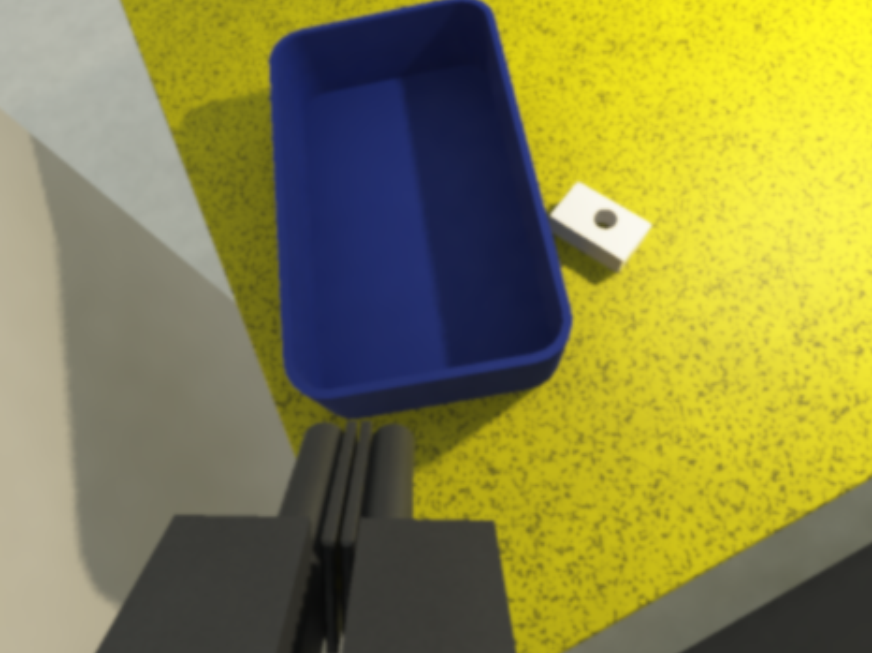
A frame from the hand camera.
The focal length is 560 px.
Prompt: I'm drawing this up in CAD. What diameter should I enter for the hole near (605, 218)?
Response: 2cm

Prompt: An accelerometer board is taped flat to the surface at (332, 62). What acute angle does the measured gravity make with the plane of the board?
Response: 0 degrees

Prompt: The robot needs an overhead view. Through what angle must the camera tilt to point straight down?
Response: 20 degrees

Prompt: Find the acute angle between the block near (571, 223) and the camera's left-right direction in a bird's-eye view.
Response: 39 degrees

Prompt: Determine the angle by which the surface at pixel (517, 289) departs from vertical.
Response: 90 degrees

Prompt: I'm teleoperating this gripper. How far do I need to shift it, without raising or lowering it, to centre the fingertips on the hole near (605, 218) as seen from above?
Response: 24cm

